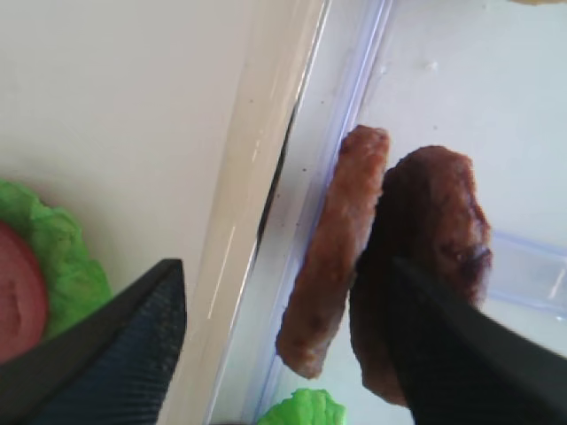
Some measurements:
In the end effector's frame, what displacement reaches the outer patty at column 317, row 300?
0.9 cm right, then 0.0 cm down, then 0.6 cm back
